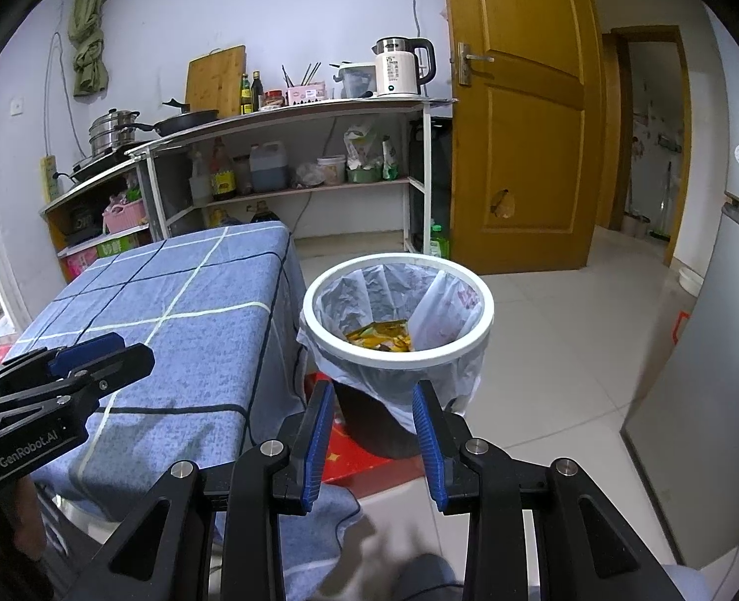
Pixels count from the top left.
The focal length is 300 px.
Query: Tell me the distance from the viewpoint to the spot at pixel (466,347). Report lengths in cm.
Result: The depth is 29.7 cm.
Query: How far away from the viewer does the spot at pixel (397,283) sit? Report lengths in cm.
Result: I'd say 49.1 cm.
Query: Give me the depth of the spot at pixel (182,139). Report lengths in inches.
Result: Somewhere near 33.8 in.
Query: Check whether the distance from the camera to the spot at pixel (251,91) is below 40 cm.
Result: No.
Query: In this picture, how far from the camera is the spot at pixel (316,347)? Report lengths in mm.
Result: Depth: 352 mm.
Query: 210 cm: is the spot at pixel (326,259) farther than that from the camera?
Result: No.
